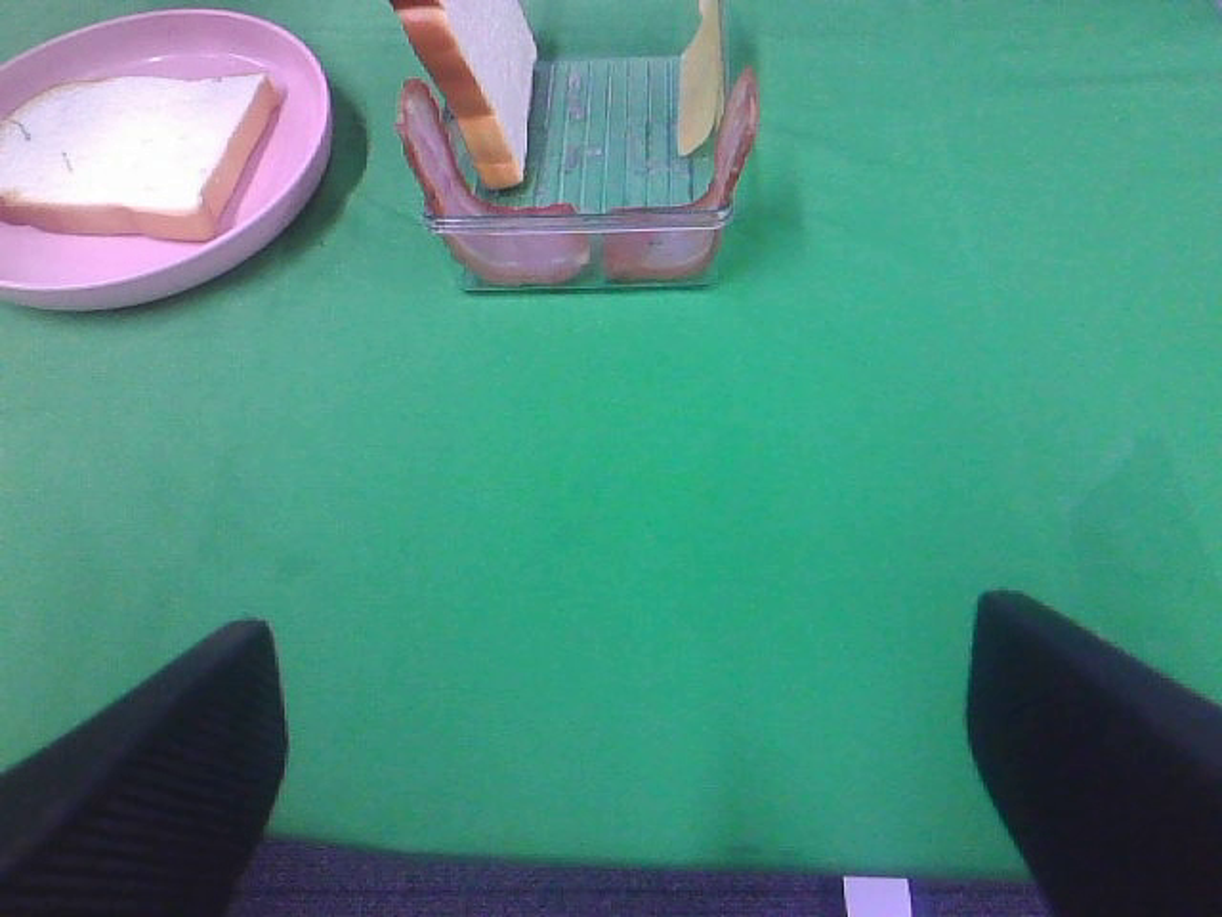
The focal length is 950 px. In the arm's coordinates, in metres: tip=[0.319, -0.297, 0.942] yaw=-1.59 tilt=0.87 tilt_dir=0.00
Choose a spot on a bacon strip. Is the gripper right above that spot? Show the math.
Bacon strip: pixel (510, 258)
Spot straight below the gripper: (607, 842)
Error right in the picture ≈ -0.042 m
Error up in the picture ≈ 0.235 m
Picture right, in the arm's axes = (cos(yaw), sin(yaw)) = (cos(-1.59), sin(-1.59)) = (-0.019, -1.000)
Picture up, in the arm's axes = (-sin(yaw), cos(yaw)) = (1.000, -0.019)
Move = error right × picture right + error up × picture up = -0.042 × (-0.019, -1.000) + 0.235 × (1.000, -0.019) = (0.236, 0.038) m
New position = tip + move = (0.319, -0.297) + (0.236, 0.038) = (0.555, -0.259) m
Length of the move = √(0.236² + 0.038²) = 0.239 m
Lined up (within 0.02 m)? 0.239 ≥ 0.02, so no
